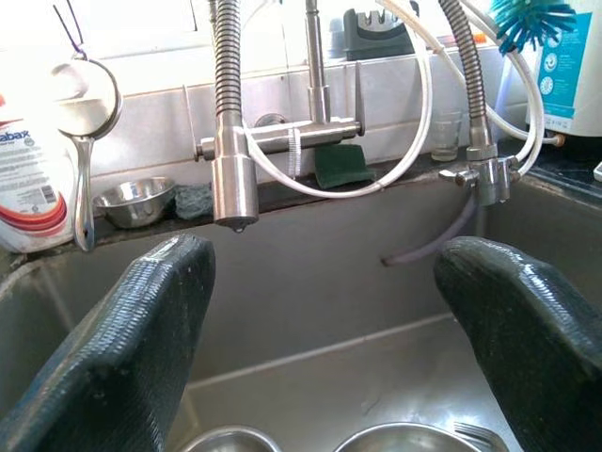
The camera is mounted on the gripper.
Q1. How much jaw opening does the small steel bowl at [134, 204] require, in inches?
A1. 2.8

